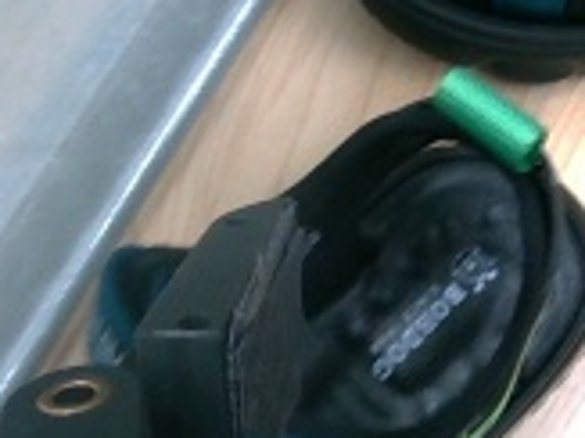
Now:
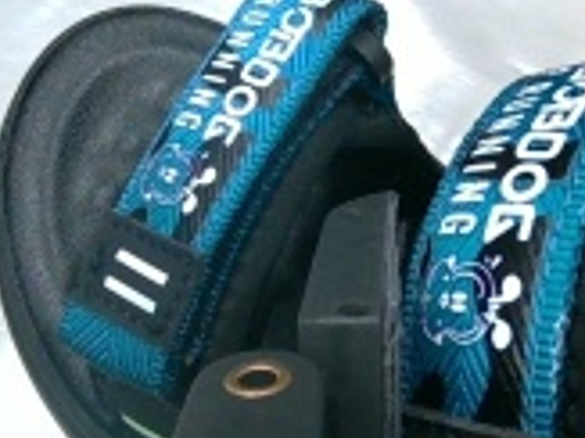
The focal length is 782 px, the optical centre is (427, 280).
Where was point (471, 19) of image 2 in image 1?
out of view
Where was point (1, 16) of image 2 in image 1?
out of view
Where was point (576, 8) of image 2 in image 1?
out of view
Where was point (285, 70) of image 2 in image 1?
out of view
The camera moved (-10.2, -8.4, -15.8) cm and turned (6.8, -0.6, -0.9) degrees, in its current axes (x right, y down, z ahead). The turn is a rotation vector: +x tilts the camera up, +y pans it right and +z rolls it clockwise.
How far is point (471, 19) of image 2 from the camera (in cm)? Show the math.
In image 1: out of view, so can't triangulate
Estimated depth ~ 23.7 cm
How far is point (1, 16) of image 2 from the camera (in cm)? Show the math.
In image 1: out of view, so can't triangulate
Estimated depth ~ 22.9 cm
